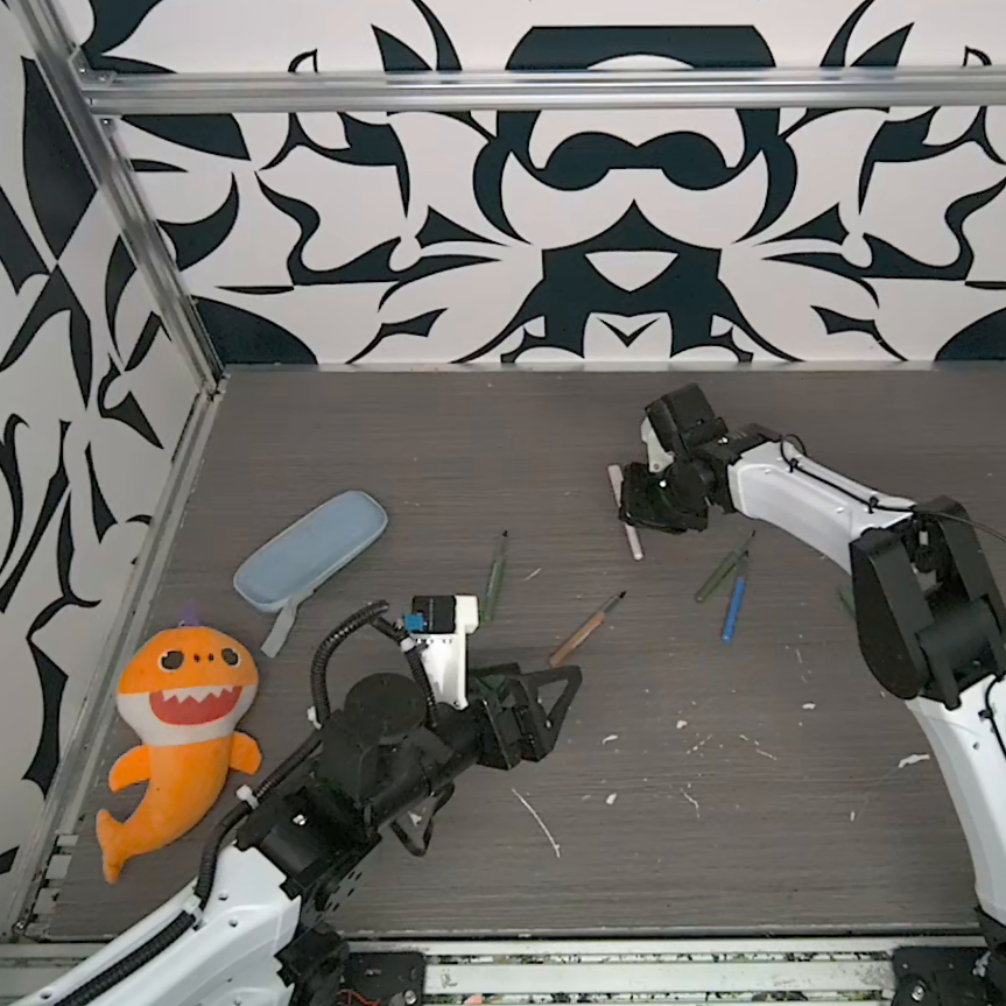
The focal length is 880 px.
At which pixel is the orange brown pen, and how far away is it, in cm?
(595, 620), 98.1 cm
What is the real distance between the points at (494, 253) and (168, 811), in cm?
74.1
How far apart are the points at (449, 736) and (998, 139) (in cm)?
90.7
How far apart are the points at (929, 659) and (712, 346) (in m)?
0.721
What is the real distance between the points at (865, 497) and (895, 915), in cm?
40.0
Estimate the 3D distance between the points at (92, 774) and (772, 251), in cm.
97.8
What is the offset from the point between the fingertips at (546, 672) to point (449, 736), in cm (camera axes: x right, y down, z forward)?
-7.0, 2.6, -10.2
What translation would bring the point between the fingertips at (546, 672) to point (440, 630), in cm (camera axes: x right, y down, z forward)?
-8.1, -5.4, -8.6
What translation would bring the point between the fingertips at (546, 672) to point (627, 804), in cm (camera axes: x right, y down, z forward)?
7.6, 14.6, 7.0
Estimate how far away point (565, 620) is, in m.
0.985
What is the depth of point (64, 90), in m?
0.951
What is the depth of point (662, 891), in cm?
81.2
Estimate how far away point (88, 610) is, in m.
0.997
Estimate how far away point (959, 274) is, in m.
1.190
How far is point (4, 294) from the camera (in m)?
0.867
